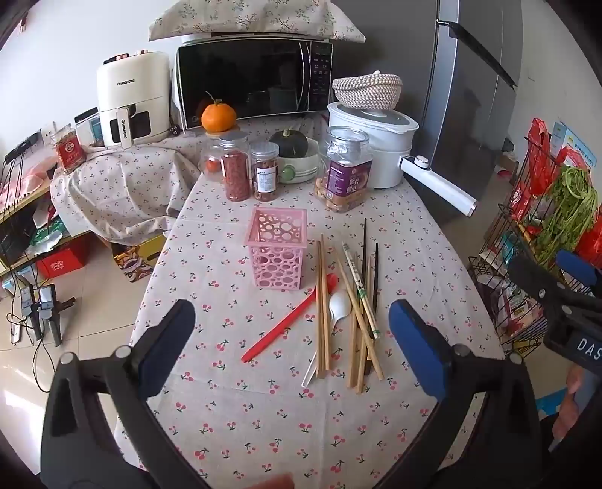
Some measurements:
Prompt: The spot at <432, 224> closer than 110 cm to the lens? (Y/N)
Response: Y

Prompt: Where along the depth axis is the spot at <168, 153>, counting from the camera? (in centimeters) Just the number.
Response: 55.0

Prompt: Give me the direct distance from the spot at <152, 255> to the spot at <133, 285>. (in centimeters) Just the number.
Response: 14.4

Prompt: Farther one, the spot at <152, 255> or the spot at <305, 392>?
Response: spot at <152, 255>

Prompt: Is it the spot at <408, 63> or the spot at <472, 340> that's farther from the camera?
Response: spot at <408, 63>

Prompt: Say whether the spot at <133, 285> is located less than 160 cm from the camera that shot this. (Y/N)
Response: Y

